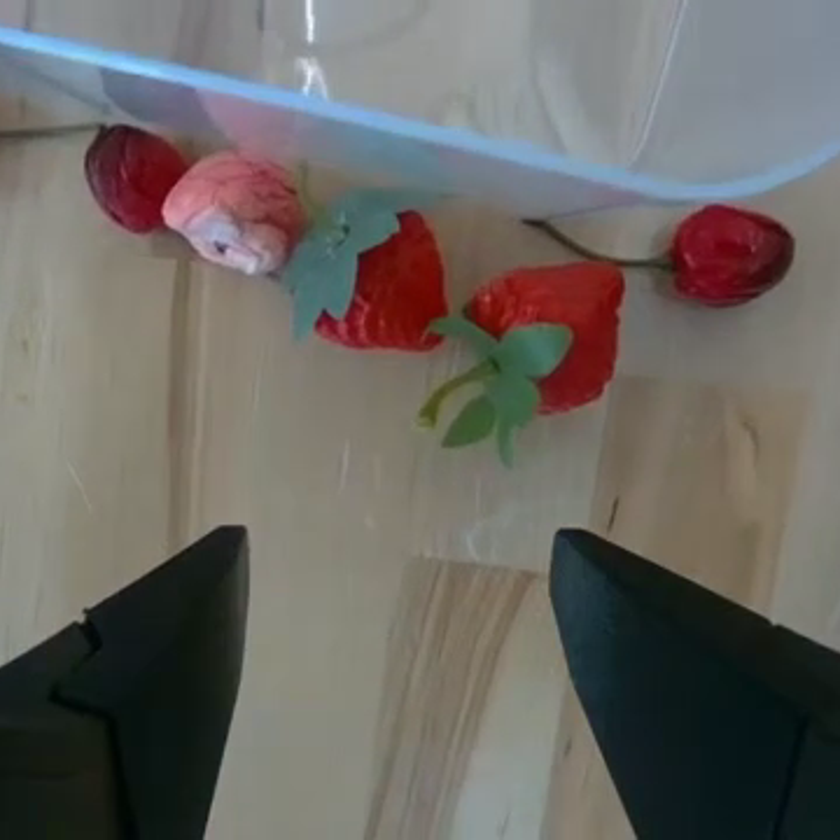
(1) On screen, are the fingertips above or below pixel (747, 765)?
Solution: above
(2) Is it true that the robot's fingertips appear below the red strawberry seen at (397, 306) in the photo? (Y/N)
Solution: Y
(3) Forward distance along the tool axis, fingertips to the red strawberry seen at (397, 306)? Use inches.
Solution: approximately 2.1 in
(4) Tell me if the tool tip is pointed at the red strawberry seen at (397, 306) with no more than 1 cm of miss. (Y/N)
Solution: N
